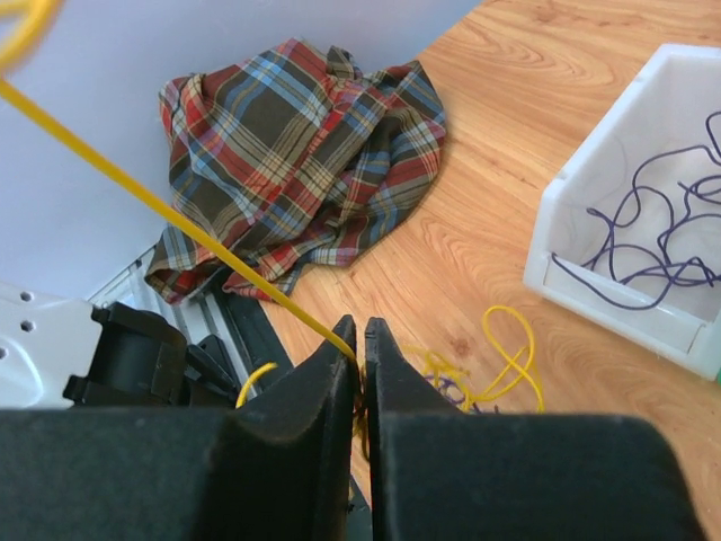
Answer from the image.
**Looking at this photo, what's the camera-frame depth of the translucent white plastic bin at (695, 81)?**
around 0.306m

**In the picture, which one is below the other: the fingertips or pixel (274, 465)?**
pixel (274, 465)

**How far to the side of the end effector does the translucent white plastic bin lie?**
0.204m right

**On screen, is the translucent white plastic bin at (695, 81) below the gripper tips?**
no

